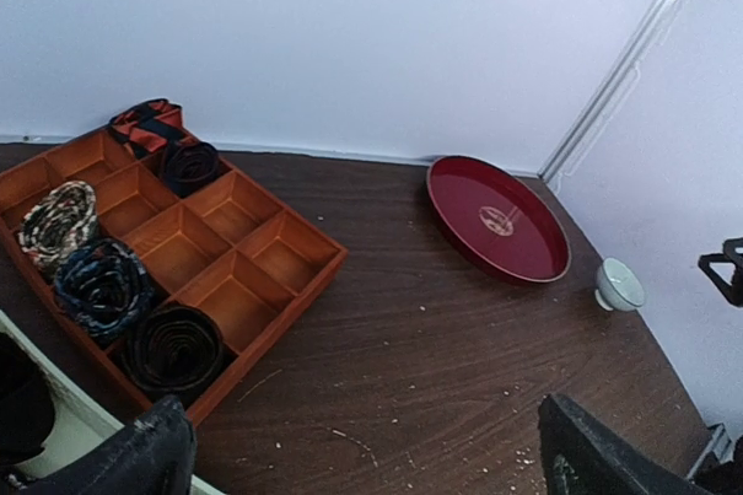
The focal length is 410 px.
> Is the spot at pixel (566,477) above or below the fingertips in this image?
below
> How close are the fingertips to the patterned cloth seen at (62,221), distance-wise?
36.0 centimetres
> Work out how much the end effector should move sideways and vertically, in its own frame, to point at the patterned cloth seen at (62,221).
28.3 centimetres left and 5.4 centimetres down
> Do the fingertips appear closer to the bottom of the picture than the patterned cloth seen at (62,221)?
yes
